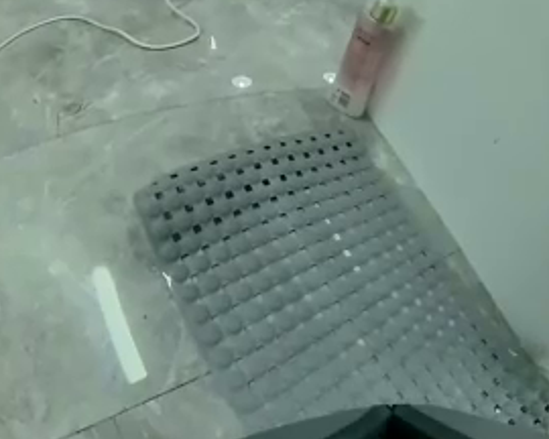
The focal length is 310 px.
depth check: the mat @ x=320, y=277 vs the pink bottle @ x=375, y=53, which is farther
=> the pink bottle
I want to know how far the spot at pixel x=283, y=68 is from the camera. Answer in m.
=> 0.613 metres
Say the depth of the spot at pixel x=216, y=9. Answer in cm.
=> 70.7 centimetres
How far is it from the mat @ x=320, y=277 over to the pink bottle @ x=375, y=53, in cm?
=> 36.4 centimetres
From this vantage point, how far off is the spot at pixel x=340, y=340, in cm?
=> 35.0 centimetres
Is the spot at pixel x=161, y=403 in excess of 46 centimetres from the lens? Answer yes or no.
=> no
